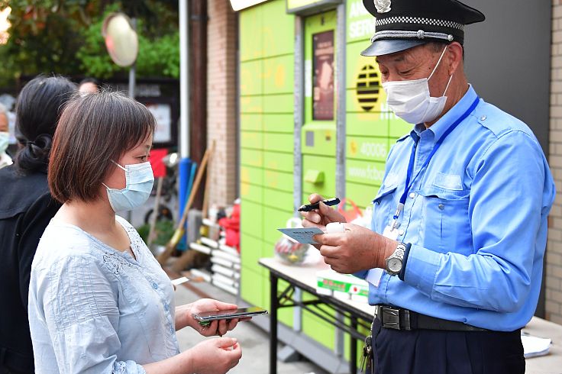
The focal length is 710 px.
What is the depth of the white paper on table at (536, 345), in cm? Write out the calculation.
Opposite edges: (522, 344), (552, 344)
True size: about 12.3 cm
Size in pixels = 552 - 522 = 30 px
Depth = focal length * true size / size in pixels = 710 * 12.3 / 30 = 291.1 cm
